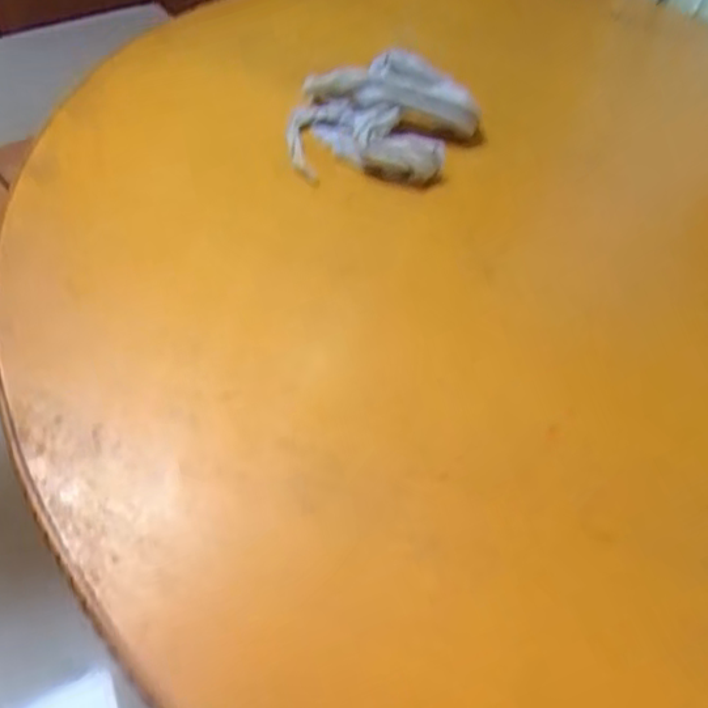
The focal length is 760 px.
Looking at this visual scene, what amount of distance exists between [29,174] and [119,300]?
0.12 meters

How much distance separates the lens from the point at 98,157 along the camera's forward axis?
0.50 m

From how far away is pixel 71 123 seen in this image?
51.9cm

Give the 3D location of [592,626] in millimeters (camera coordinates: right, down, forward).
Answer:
(105, 120, 340)

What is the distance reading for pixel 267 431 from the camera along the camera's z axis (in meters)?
0.38

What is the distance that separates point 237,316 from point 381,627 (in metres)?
0.18

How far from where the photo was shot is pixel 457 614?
0.33m

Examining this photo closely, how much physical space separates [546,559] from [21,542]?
107.6 cm

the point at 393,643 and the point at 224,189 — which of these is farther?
the point at 224,189

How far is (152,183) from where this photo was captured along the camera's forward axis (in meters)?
0.48

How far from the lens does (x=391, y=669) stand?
1.031 feet

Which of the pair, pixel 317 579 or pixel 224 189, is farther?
pixel 224 189

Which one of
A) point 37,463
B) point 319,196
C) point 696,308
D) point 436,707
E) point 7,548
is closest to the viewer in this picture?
point 436,707

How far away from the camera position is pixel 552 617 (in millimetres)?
340

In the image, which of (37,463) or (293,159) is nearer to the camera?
(37,463)

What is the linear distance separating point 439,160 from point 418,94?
64mm

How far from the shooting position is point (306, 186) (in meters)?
0.50

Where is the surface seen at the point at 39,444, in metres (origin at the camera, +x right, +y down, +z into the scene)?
(-0.148, 0.042, 0.359)

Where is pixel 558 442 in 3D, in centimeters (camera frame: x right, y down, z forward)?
(10.5, 4.6, 39.6)

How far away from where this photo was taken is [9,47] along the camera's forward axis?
1.99 m

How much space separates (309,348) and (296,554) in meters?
0.12

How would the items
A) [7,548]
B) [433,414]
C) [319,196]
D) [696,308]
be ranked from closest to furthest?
[433,414]
[696,308]
[319,196]
[7,548]

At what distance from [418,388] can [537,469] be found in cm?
7.4
